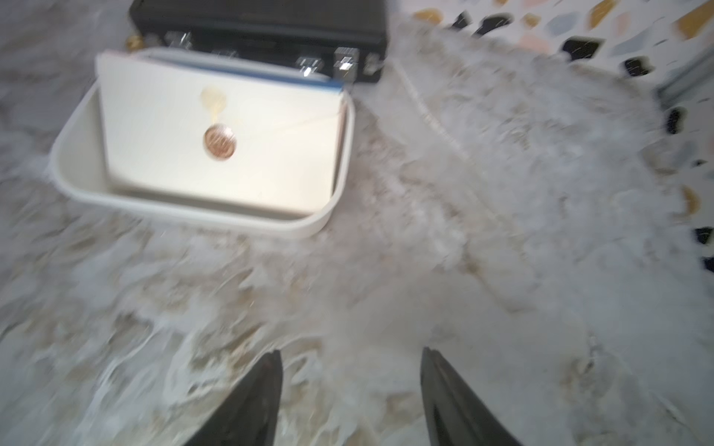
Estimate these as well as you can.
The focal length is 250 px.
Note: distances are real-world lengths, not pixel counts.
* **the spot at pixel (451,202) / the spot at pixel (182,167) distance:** 11.4 inches.
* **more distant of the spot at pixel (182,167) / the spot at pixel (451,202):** The spot at pixel (451,202).
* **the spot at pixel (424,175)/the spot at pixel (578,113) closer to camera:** The spot at pixel (424,175).
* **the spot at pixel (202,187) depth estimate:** 9.9 inches.
